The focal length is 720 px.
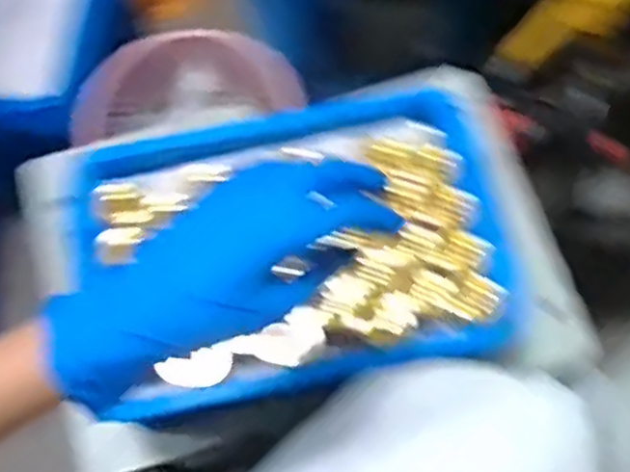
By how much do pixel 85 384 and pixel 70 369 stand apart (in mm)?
11

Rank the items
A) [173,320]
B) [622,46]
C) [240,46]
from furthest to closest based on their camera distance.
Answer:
[240,46] → [622,46] → [173,320]

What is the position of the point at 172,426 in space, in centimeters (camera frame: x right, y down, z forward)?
(-12.8, 17.1, 65.1)

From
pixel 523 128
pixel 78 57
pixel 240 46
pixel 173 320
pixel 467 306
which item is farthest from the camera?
pixel 78 57

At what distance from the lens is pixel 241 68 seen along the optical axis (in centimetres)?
103.5

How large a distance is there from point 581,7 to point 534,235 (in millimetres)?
225

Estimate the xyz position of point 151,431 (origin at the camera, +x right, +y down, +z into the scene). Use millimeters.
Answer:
(-146, 175, 650)

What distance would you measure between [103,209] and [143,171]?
6.3 centimetres

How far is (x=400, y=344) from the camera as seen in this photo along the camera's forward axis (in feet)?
1.839

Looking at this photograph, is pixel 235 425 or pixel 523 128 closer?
pixel 235 425

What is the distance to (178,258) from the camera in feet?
1.188

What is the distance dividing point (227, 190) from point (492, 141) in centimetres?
41.6

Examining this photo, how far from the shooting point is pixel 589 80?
2.460 ft

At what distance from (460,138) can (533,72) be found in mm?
163

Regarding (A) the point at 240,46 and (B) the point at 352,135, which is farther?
(A) the point at 240,46

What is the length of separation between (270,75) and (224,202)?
2.306ft

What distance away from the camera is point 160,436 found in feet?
2.143

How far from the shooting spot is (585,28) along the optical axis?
697mm

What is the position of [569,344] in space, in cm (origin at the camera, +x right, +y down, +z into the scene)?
(24.2, 10.3, 67.5)

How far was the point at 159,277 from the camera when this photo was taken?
1.181 ft

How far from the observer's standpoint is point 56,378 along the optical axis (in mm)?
342

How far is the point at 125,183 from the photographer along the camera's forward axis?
2.084 feet
